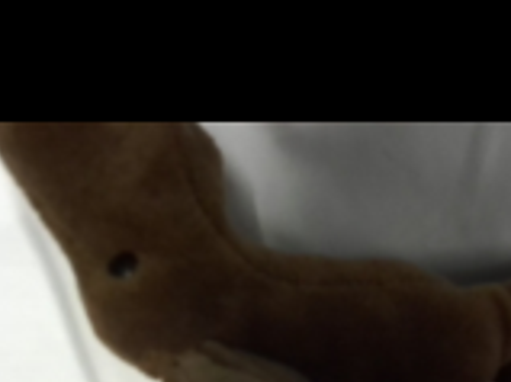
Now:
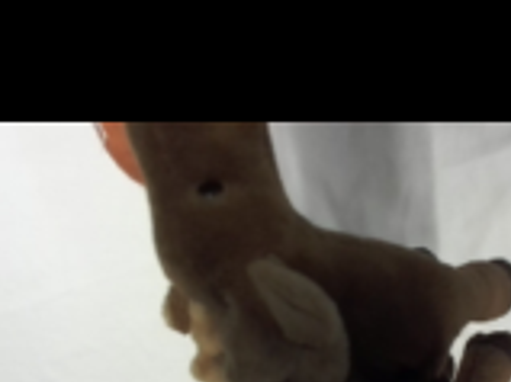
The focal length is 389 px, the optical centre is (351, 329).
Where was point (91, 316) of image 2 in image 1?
out of view
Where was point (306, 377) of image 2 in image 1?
moved
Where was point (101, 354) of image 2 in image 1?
out of view
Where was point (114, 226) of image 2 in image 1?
out of view
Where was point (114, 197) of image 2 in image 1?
out of view
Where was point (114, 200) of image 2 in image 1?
out of view
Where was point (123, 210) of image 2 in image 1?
out of view
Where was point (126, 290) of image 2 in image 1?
out of view
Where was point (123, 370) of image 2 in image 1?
out of view
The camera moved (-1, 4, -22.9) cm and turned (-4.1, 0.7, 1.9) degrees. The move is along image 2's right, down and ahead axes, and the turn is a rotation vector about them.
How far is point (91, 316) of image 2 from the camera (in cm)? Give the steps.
Match in image 1: out of view, so can't triangulate
Estimated depth ≈ 38.9 cm
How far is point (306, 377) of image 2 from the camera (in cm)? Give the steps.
Match in image 1: it moved, so can't triangulate
Estimated depth ≈ 11.8 cm
